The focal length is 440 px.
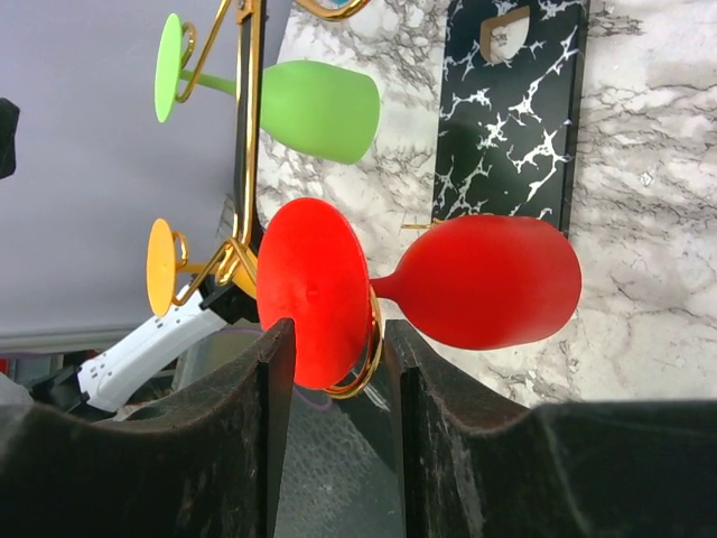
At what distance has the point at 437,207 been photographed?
0.47 m

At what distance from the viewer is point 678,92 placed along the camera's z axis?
325 millimetres

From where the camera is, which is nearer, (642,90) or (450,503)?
(450,503)

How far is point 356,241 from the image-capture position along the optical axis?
0.15 metres

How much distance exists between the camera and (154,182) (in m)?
0.76

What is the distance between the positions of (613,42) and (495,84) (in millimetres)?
99

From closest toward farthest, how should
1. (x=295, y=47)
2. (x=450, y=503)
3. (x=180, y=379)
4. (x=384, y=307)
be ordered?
1. (x=450, y=503)
2. (x=384, y=307)
3. (x=295, y=47)
4. (x=180, y=379)

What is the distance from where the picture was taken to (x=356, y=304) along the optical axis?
151 mm

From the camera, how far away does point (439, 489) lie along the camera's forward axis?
0.192ft

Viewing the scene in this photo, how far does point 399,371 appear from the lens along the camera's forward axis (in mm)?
100

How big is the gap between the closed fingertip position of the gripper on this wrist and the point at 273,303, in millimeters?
51

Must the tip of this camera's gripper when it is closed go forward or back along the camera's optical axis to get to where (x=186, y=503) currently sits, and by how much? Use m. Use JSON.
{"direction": "back", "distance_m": 0.091}

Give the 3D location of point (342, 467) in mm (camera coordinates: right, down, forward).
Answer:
(-25, 267, 597)

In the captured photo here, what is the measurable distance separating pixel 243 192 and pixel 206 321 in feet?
1.25

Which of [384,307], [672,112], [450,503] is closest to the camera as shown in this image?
[450,503]

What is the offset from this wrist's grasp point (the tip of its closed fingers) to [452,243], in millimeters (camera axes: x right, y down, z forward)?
(51, -32, 66)

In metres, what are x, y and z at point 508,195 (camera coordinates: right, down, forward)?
(0.135, -0.069, 0.404)

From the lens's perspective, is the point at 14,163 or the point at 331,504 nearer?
the point at 14,163

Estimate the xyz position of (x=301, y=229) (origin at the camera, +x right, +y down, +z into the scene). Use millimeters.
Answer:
(-23, -16, 172)

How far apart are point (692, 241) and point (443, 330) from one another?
229mm

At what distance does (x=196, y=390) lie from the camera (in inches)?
3.38

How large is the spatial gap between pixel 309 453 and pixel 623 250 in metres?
0.50

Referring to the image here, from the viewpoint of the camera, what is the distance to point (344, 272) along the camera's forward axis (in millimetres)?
155

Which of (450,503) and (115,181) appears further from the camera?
(115,181)

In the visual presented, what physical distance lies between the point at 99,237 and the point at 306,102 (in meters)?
0.57

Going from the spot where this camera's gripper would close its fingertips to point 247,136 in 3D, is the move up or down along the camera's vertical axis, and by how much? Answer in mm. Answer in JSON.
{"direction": "up", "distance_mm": 92}

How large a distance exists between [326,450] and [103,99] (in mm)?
611
